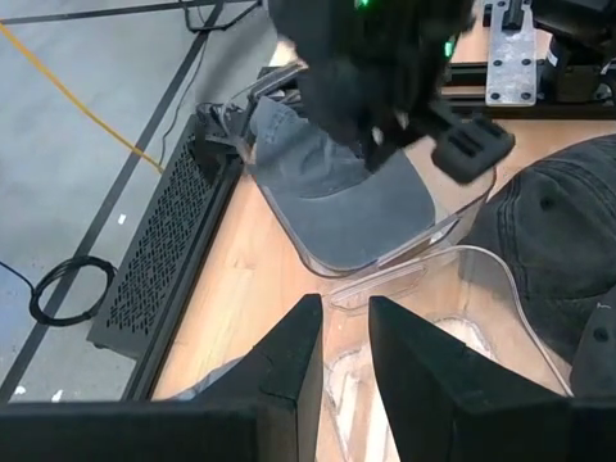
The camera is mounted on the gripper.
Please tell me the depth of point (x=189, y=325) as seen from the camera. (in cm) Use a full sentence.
The distance from the camera to point (x=189, y=325) comes out to 44.0 centimeters.
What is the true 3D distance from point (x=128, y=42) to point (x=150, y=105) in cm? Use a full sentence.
Point (x=128, y=42) and point (x=150, y=105) are 68.8 centimeters apart.
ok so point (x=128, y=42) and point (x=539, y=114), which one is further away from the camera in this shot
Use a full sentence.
Of point (x=128, y=42) and point (x=539, y=114), the one farther from the camera is point (x=128, y=42).
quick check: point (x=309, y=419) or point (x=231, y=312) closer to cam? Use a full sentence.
Of point (x=309, y=419) and point (x=231, y=312), the camera is closer to point (x=309, y=419).
